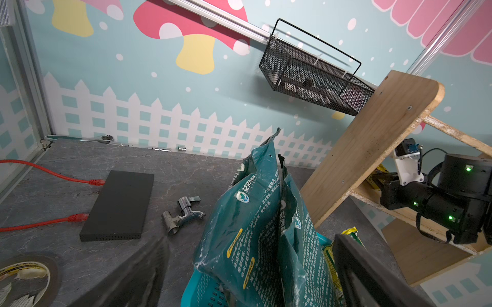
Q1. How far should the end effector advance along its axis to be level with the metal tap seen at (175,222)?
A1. 9.0 inches.

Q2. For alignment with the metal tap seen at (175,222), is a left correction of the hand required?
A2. Yes.

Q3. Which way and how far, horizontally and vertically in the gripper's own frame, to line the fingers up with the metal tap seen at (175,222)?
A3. 6.8 inches left, then 9.5 inches down.

